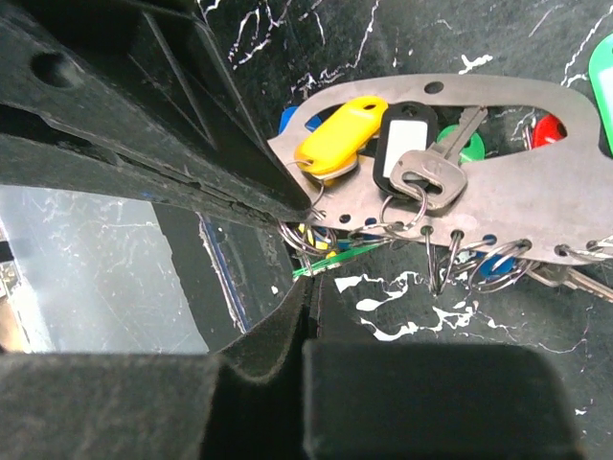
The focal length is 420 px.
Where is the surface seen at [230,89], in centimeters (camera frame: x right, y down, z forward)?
(-2.6, -4.9, 14.6)

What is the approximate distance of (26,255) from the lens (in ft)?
1.866

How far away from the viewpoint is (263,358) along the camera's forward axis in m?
0.074

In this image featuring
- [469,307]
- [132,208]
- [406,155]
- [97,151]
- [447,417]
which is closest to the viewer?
[447,417]

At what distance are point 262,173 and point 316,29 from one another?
0.118 meters

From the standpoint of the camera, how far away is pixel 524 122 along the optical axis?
0.159m

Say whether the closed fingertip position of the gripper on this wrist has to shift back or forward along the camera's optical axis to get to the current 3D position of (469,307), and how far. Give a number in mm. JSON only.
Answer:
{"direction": "forward", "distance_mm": 37}

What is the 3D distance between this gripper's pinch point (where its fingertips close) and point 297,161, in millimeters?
47

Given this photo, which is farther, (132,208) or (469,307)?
(132,208)

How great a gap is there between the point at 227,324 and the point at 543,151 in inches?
9.41

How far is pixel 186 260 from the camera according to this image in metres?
0.324

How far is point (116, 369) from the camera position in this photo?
34 millimetres

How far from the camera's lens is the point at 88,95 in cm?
10.3

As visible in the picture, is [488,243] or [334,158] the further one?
[334,158]

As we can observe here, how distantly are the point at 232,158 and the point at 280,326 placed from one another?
2.25 inches

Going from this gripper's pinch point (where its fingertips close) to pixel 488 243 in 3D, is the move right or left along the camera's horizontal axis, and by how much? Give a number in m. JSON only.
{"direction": "right", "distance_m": 0.052}

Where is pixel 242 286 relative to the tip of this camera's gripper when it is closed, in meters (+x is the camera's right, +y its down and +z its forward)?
(-0.047, 0.020, 0.143)

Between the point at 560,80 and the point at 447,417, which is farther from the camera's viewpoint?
the point at 560,80

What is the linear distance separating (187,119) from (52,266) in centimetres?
47.9

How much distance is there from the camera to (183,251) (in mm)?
324

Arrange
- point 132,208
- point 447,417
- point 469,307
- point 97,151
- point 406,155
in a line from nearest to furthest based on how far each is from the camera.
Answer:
point 447,417 → point 97,151 → point 406,155 → point 469,307 → point 132,208

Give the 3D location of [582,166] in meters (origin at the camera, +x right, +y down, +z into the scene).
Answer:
(0.087, -0.020, 0.124)

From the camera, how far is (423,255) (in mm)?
197

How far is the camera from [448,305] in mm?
193

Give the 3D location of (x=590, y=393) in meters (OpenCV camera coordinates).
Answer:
(0.116, 0.067, 0.159)

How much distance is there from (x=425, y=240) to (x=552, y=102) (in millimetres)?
72

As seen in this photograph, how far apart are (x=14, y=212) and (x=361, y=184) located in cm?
57.2
